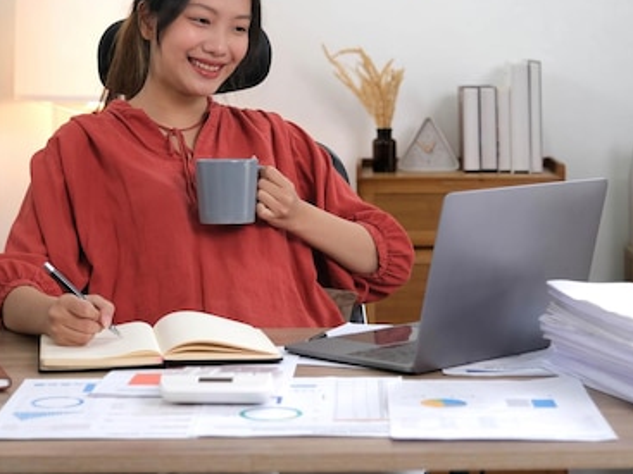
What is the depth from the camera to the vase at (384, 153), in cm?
371.1
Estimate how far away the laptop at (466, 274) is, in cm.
148.7
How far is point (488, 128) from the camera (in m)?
3.670
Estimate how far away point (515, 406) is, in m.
1.283
